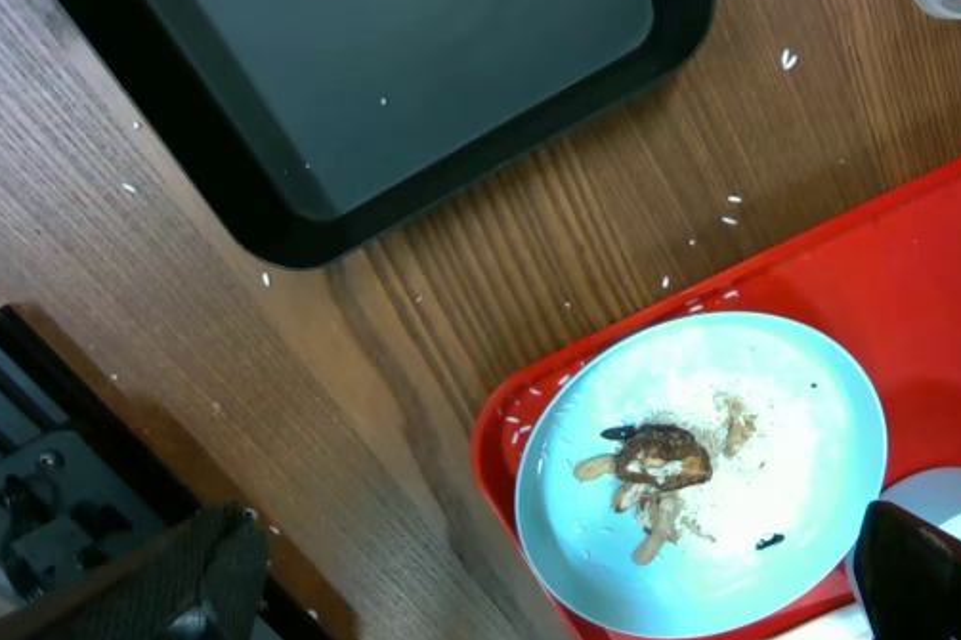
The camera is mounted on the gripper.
Q: Would a gripper starting at the left edge of the image have less or more risk of hitting the black tray seen at (264, 197) than one at the right edge?
A: more
Q: Compared with the right side of the image, does the left side show less or more of the black tray seen at (264, 197)?
A: more
